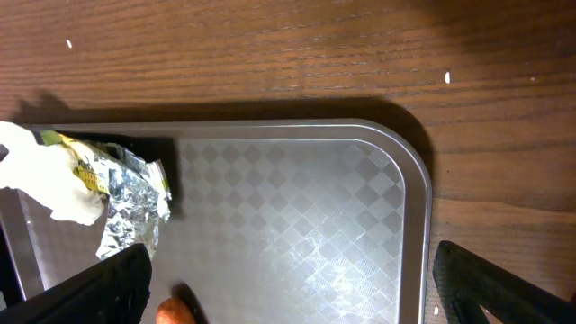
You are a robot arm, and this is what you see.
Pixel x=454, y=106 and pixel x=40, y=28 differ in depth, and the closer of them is pixel x=454, y=106.
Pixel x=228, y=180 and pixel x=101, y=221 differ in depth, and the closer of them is pixel x=228, y=180.
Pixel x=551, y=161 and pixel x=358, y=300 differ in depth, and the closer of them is pixel x=551, y=161.
